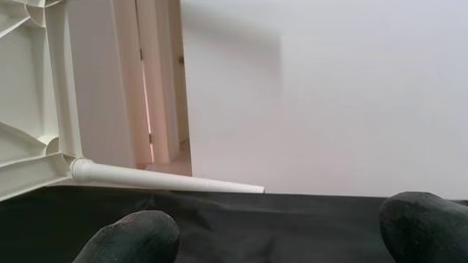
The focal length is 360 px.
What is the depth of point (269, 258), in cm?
42.2
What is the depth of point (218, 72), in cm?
66.5
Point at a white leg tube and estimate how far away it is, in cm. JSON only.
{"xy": [85, 170], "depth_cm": 69.0}
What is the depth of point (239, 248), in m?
0.438
